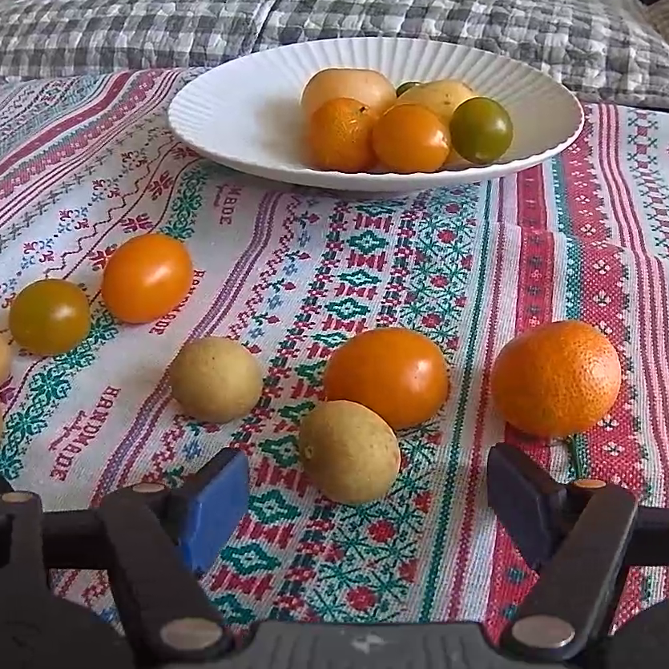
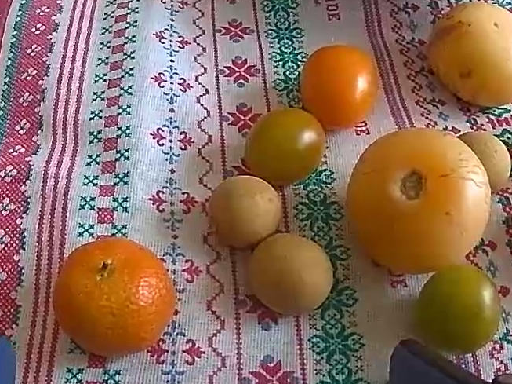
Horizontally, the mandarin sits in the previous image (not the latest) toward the right.
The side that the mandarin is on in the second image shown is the left.
